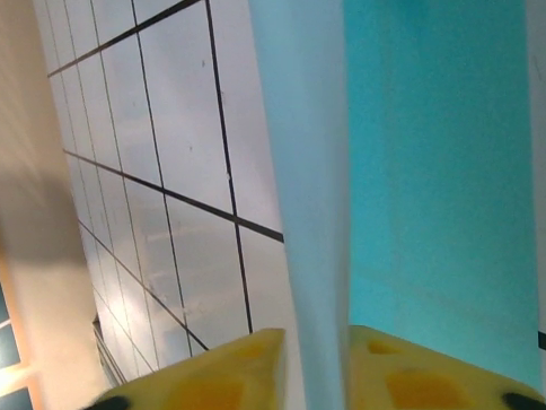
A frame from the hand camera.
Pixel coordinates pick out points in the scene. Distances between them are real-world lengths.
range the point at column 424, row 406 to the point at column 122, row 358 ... 59 centimetres.
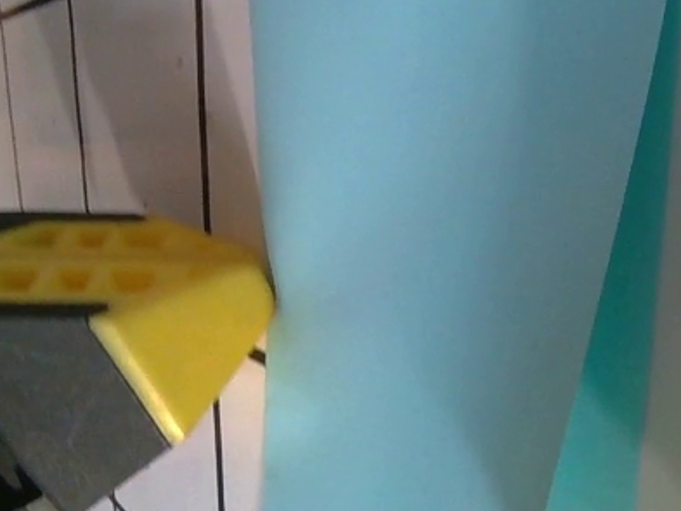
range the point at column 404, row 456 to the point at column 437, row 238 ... 4 centimetres.
